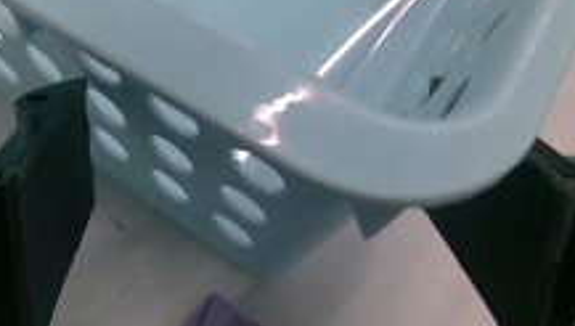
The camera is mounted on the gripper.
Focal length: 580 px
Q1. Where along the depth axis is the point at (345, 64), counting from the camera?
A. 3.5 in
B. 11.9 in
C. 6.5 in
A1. C. 6.5 in

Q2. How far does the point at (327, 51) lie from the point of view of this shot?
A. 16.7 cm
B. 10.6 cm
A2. A. 16.7 cm

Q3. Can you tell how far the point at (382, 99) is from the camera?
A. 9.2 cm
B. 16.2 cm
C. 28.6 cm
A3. B. 16.2 cm

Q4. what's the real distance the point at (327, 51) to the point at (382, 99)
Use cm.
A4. 2.1 cm

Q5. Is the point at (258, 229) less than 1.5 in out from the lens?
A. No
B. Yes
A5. A. No

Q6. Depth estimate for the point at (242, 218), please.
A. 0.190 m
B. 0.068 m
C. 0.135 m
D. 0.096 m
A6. D. 0.096 m

